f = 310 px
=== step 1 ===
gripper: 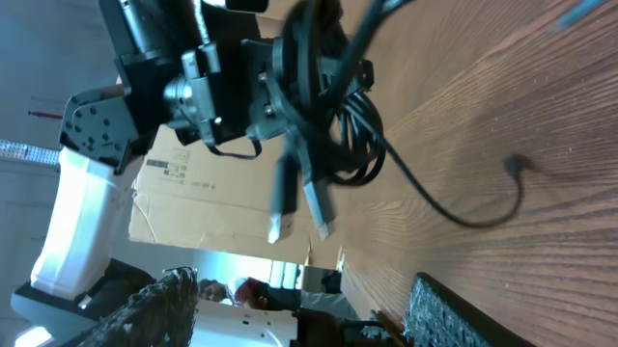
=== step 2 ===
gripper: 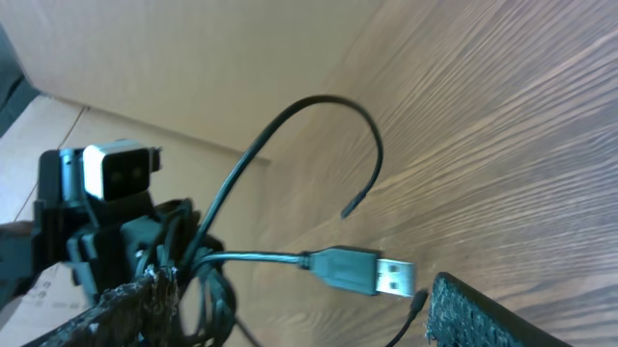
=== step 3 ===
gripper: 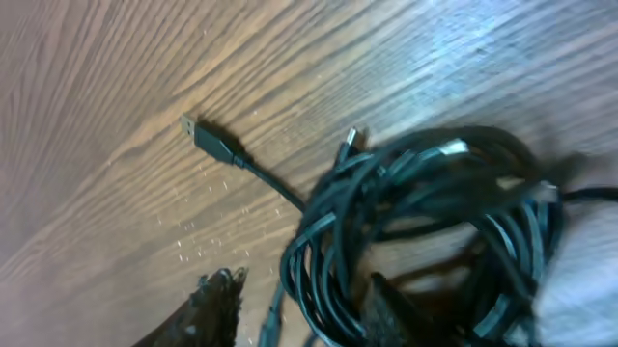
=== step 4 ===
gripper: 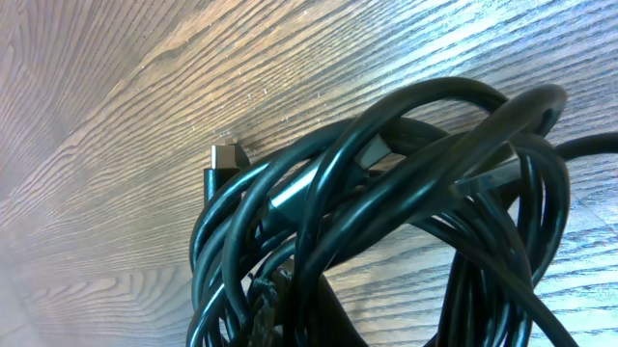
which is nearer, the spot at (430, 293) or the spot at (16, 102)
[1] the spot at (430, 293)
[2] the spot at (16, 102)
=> 1
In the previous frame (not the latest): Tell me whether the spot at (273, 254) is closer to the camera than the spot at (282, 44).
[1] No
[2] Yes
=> 1
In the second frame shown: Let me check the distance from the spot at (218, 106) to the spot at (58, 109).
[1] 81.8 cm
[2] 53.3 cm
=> 2
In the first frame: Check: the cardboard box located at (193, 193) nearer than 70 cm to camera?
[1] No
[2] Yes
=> 1
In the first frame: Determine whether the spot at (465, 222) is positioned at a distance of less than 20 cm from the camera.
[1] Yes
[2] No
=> 2
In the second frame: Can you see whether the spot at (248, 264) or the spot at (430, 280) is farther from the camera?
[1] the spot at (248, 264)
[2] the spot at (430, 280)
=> 1
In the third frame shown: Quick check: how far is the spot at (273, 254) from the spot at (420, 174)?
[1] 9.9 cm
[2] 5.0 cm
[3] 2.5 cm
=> 1
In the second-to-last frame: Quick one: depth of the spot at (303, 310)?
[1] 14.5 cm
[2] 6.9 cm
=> 1
